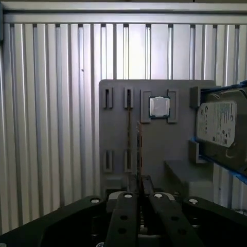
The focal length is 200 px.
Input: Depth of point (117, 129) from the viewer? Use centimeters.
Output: Point (117, 129) appears at a camera distance of 35.5 cm.
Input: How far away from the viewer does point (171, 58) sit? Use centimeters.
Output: Point (171, 58) has a depth from the camera of 35.8 cm.
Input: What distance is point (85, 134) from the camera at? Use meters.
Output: The range from the camera to point (85, 134) is 0.366 m.
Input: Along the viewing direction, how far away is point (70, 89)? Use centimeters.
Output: The estimated depth of point (70, 89) from the camera is 35.9 cm.
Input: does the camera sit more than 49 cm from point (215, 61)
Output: Nope
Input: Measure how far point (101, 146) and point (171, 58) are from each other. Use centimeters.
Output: Measured point to point, point (101, 146) and point (171, 58) are 19.8 cm apart.
